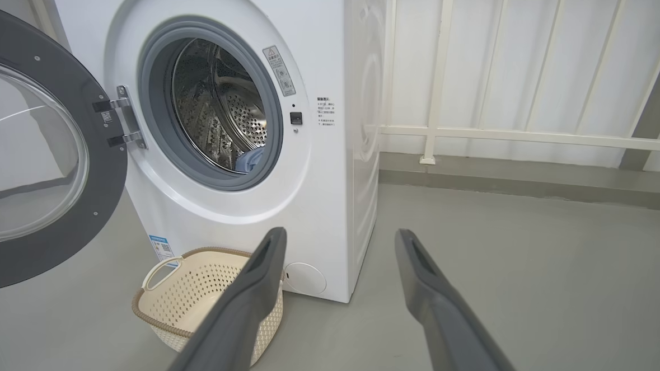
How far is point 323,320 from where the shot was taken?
2.006 ft

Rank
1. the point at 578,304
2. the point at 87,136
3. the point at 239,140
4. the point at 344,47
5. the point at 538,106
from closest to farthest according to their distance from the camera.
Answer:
1. the point at 344,47
2. the point at 87,136
3. the point at 578,304
4. the point at 239,140
5. the point at 538,106

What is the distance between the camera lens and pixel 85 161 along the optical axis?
0.490 m

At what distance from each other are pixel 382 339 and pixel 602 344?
1.461 ft

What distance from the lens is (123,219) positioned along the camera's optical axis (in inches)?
42.12

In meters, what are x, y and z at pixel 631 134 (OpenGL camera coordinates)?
(1.125, 0.194, -0.969)

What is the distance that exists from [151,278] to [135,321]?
0.539 ft

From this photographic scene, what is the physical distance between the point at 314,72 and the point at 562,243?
91.1cm

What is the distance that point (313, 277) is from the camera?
2.001ft

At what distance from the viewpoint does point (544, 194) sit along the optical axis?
108.7 centimetres

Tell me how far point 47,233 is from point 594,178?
5.549 ft

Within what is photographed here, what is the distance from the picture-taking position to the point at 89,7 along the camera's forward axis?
17.96 inches

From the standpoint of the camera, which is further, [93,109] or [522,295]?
[522,295]

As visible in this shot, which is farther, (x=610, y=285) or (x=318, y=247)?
(x=610, y=285)

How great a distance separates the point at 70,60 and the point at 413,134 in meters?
1.065

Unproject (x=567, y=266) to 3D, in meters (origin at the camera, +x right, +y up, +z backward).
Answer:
(0.652, -0.221, -0.724)

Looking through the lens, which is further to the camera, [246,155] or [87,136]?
[246,155]

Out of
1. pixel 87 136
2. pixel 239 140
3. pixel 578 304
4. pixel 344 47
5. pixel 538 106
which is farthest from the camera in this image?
pixel 538 106

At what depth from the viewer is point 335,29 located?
0.383 meters

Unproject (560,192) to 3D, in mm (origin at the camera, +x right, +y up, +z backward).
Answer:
(920, -29, -1066)

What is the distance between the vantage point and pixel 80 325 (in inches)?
24.54

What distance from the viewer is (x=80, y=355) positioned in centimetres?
55.3

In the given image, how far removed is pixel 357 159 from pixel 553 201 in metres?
0.970
